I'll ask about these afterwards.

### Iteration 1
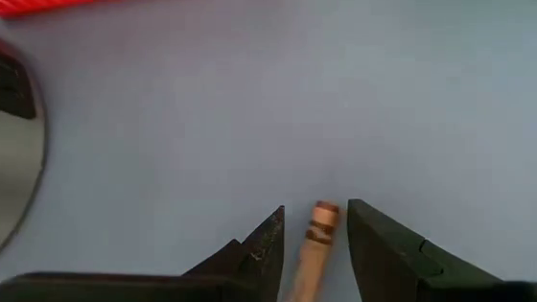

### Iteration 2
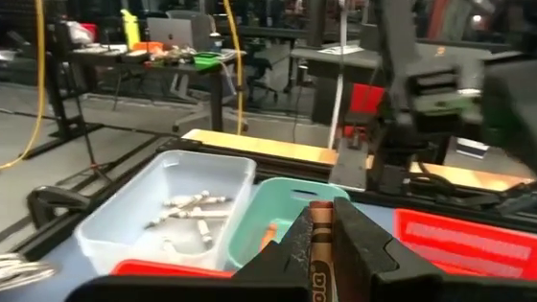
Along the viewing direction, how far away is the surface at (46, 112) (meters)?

2.756

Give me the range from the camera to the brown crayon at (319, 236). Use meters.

0.086

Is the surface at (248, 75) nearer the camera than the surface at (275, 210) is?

No.

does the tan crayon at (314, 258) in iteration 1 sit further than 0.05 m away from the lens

Yes.

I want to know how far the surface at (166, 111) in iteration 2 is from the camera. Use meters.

3.157

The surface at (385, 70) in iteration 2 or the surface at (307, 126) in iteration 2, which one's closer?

surface at (385, 70) in iteration 2

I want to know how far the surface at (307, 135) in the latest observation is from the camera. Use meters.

2.795

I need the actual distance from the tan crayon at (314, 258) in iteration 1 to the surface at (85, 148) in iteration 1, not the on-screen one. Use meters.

0.103

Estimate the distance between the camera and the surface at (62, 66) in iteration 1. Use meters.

0.142

